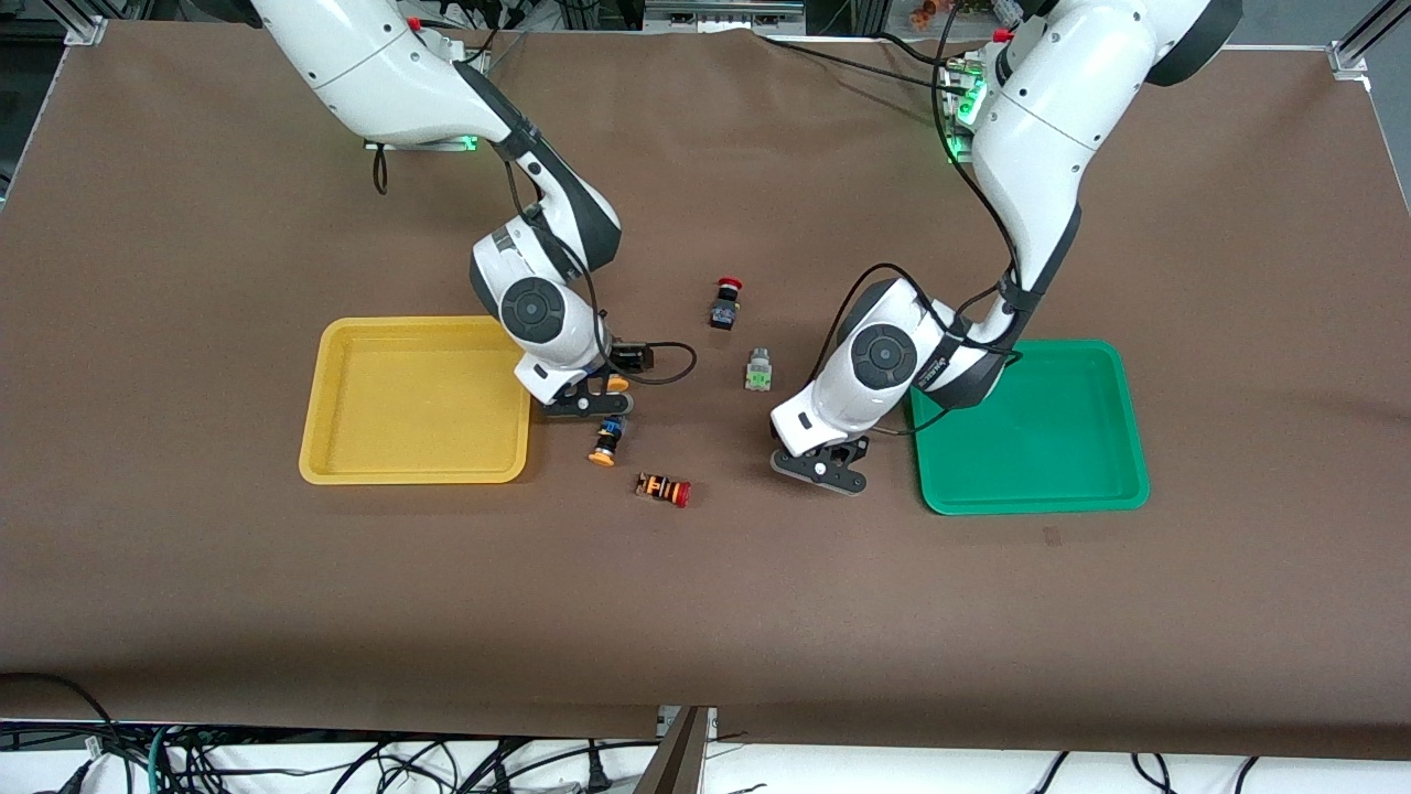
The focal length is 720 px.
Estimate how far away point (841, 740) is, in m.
0.958
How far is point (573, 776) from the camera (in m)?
0.946
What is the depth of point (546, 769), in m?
0.945
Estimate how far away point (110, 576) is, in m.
1.024
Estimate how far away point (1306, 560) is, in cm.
103.0
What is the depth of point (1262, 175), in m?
1.242
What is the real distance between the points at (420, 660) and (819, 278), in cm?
82.3
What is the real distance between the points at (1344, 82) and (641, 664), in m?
1.600
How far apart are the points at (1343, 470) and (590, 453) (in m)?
1.123
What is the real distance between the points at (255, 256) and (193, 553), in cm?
48.1
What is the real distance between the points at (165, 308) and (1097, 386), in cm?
148.3
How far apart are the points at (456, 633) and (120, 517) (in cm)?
53.5
